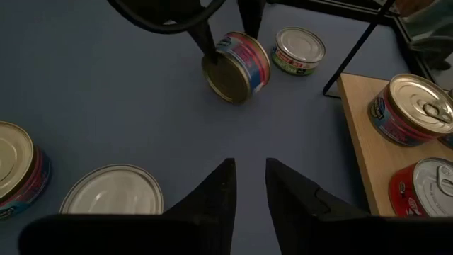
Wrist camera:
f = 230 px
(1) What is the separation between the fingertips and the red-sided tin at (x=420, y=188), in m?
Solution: 0.21 metres.
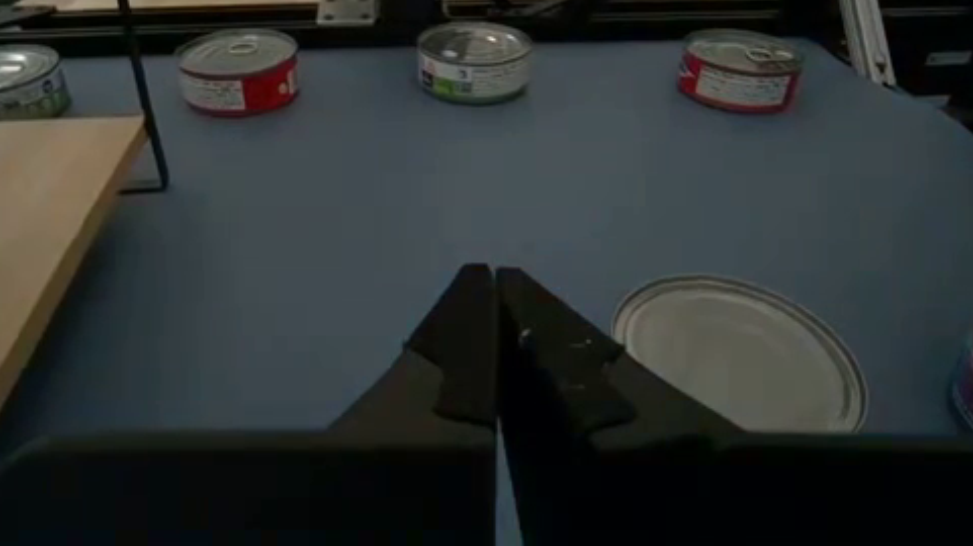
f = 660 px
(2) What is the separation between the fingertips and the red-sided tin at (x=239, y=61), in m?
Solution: 0.39 metres.
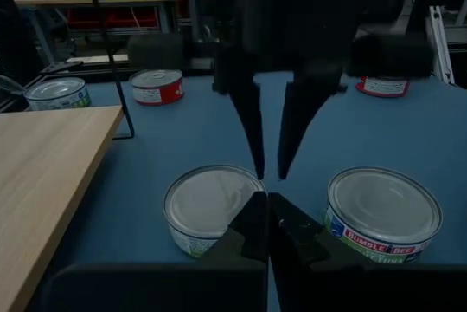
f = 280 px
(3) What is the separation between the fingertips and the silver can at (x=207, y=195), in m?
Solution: 0.13 metres.
